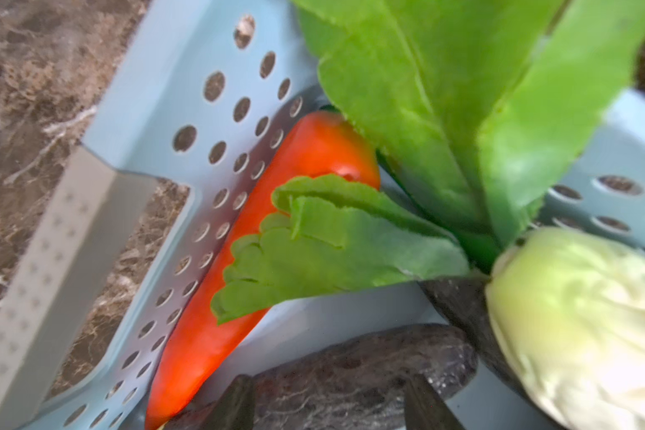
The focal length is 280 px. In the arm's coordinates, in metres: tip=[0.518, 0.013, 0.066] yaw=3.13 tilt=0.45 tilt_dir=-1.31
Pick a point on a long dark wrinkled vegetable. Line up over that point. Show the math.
Long dark wrinkled vegetable: at (328, 399)
Going straight down, the gripper lands at: (331, 372)
Error right in the image ≈ -0.001 m
Error up in the image ≈ -0.008 m
Image right, in the arm's axes = (cos(yaw), sin(yaw)) = (cos(3.13), sin(3.13)) = (-1.000, 0.012)
Image up, in the arm's axes = (-sin(yaw), cos(yaw)) = (-0.012, -1.000)
Move = error right × image right + error up × image up = -0.001 × (-1.000, 0.012) + (-0.008) × (-0.012, -1.000) = (0.001, 0.008) m
Goal = tip + move = (0.518, 0.013) + (0.001, 0.008) = (0.519, 0.021) m
Distance to move = √(0.001² + 0.008²) = 0.008 m
Lined up before the move (within 0.02 m)? 0.008 < 0.02, so yes
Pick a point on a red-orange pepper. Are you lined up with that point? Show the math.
Red-orange pepper: at (323, 148)
Going straight down, the gripper lands at: (331, 372)
Error right in the image ≈ -0.001 m
Error up in the image ≈ 0.076 m
Image right, in the arm's axes = (cos(yaw), sin(yaw)) = (cos(3.13), sin(3.13)) = (-1.000, 0.012)
Image up, in the arm's axes = (-sin(yaw), cos(yaw)) = (-0.012, -1.000)
Move = error right × image right + error up × image up = -0.001 × (-1.000, 0.012) + 0.076 × (-0.012, -1.000) = (0.000, -0.076) m
Goal = tip + move = (0.518, 0.013) + (0.000, -0.076) = (0.518, -0.063) m
Distance to move = √(0.000² + (-0.076)²) = 0.076 m
Lined up (within 0.02 m)? 0.076 ≥ 0.02, so no
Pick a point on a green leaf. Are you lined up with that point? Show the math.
Green leaf: at (348, 241)
Going straight down, the gripper lands at: (331, 372)
Error right in the image ≈ 0.007 m
Error up in the image ≈ 0.048 m
Image right, in the arm's axes = (cos(yaw), sin(yaw)) = (cos(3.13), sin(3.13)) = (-1.000, 0.012)
Image up, in the arm's axes = (-sin(yaw), cos(yaw)) = (-0.012, -1.000)
Move = error right × image right + error up × image up = 0.007 × (-1.000, 0.012) + 0.048 × (-0.012, -1.000) = (-0.008, -0.048) m
Goal = tip + move = (0.518, 0.013) + (-0.008, -0.048) = (0.510, -0.035) m
Distance to move = √((-0.008)² + (-0.048)²) = 0.049 m
Lined up (within 0.02 m)? 0.049 ≥ 0.02, so no
